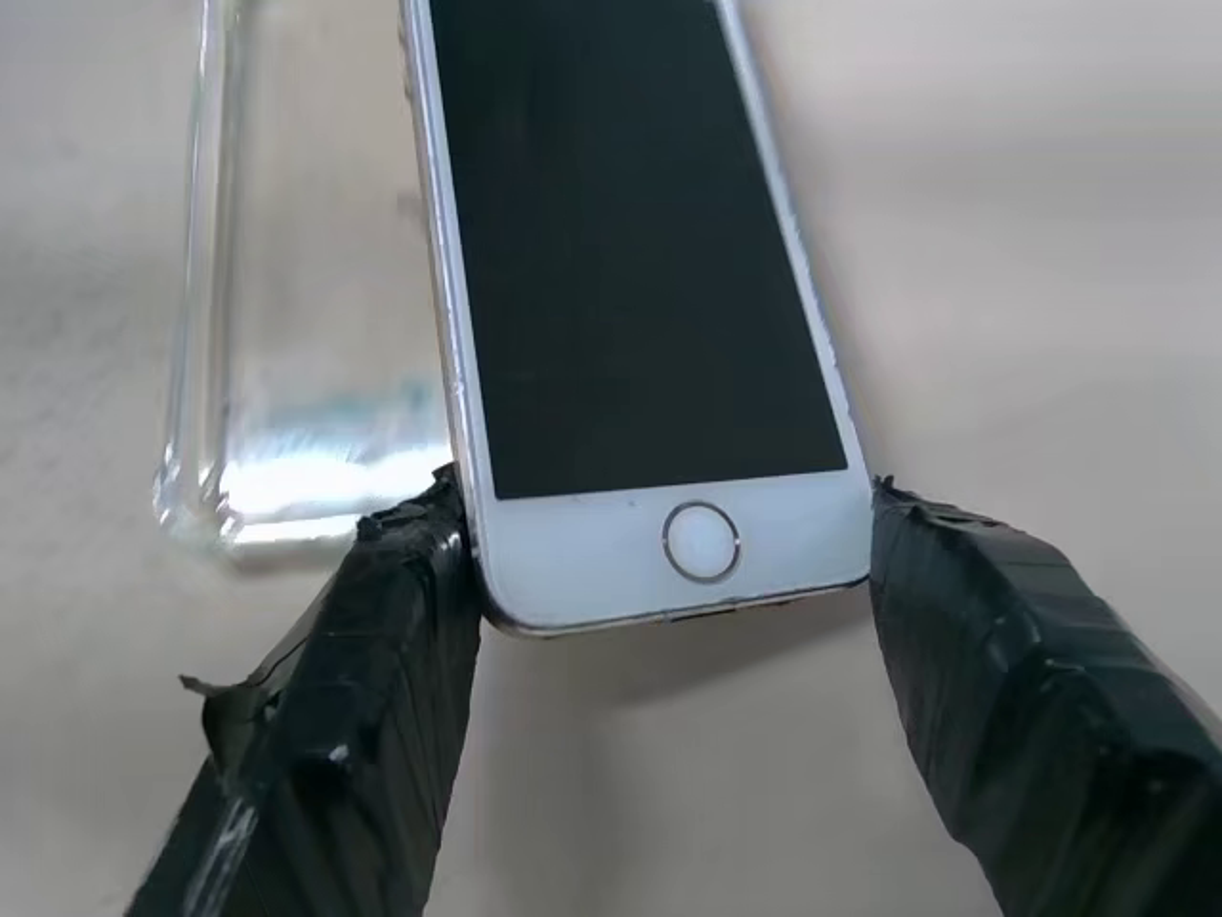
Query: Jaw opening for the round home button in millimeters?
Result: about 10 mm
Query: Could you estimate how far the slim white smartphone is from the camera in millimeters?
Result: about 99 mm
